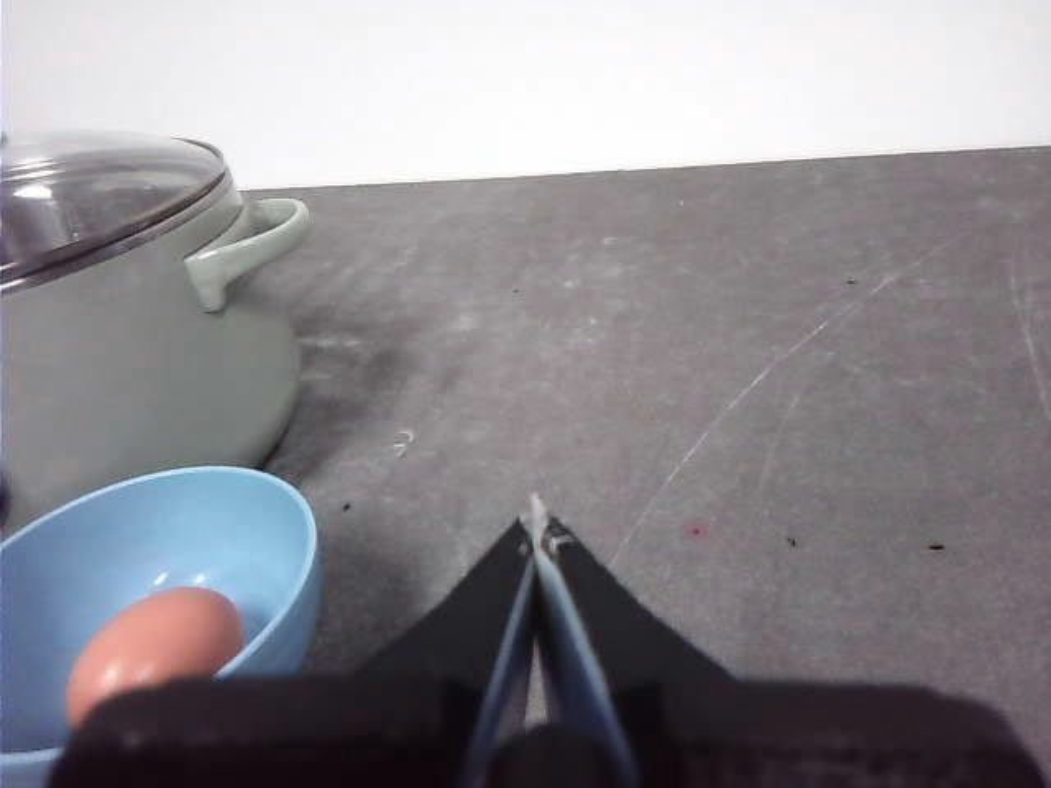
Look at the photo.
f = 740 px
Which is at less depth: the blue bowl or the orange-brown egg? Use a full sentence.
The blue bowl and the orange-brown egg differ in depth, and the closer of them is the orange-brown egg.
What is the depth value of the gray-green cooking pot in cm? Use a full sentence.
Looking through the camera, the gray-green cooking pot is about 28.5 cm away.
